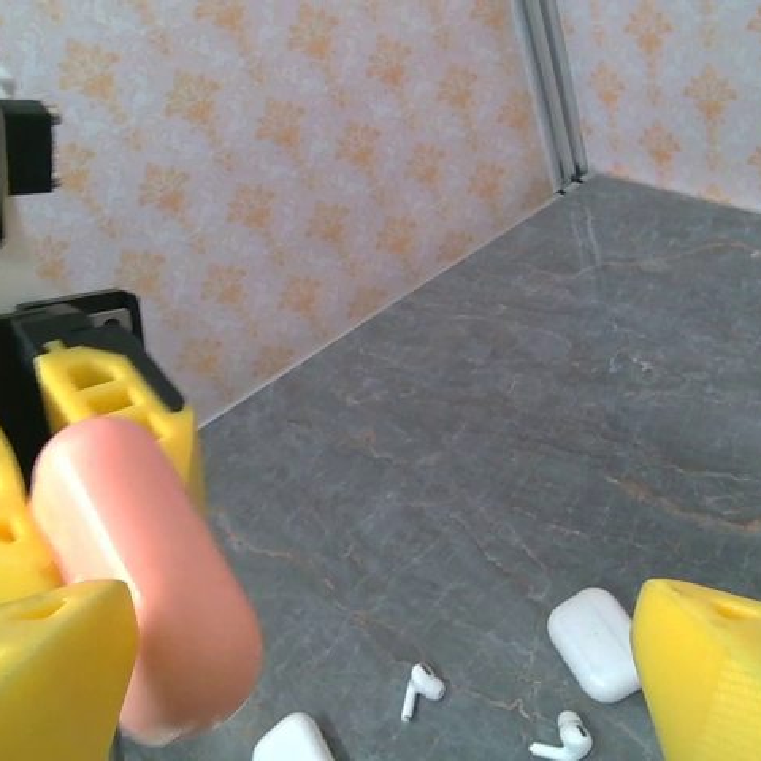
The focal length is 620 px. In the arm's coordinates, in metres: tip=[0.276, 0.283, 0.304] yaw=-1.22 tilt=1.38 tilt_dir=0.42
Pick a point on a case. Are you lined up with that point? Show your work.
Case: at (146, 573)
Where the gripper would land if it went straight down: below the picture
Gap right in the picture ≈ -0.036 m
Gap up in the picture ≈ 0.008 m
Picture right, in the arm's axes = (cos(yaw), sin(yaw)) = (cos(-1.22), sin(-1.22)) = (0.344, -0.939)
Picture up, in the arm's axes = (-sin(yaw), cos(yaw)) = (0.939, 0.344)
Move = gap right × picture right + gap up × picture up = -0.036 × (0.344, -0.939) + 0.008 × (0.939, 0.344) = (-0.005, 0.037) m
Goal = tip + move = (0.276, 0.283) + (-0.005, 0.037) = (0.271, 0.320) m
Length of the move = √((-0.005)² + 0.037²) = 0.037 m
Lined up (within 0.02 m)? 0.037 ≥ 0.02, so no
